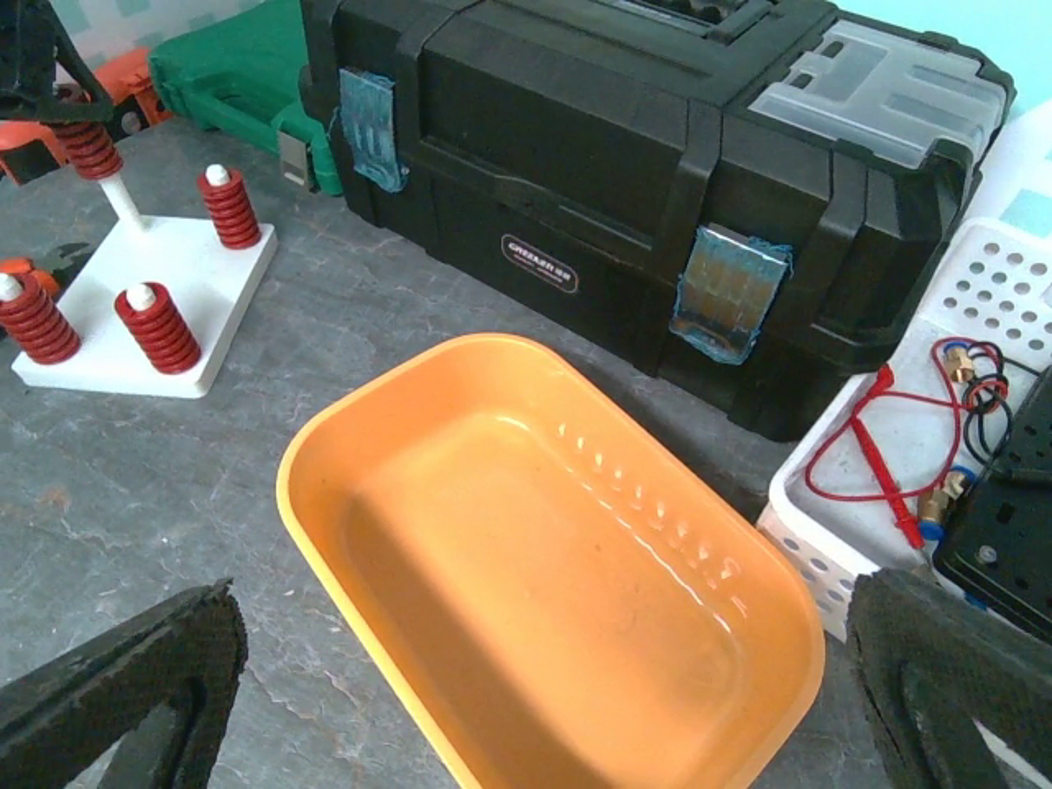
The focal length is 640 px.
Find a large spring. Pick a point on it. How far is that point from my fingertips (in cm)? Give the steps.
Where the fingertips would meet: pixel (527, 611), depth ≈ 9.6 cm
Large spring: pixel (148, 311), depth ≈ 35.9 cm
Forward = object depth - fingertip depth = 35.9 - 9.6 = 26.3 cm
Right of the fingertips ≈ -21.2 cm
Down from the fingertips ≈ -7.8 cm
Total distance = √(forward² + right² + down²) = √(26.3² + (-21.2)² + (-7.8)²) = 34.7 cm
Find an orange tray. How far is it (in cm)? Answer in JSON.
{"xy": [582, 625], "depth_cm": 32.2}
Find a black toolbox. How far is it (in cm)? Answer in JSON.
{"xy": [725, 188], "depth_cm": 29.7}
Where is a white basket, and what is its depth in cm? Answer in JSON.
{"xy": [992, 286], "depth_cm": 42.7}
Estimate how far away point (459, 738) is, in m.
0.289
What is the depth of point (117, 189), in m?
0.444
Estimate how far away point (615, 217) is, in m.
0.344
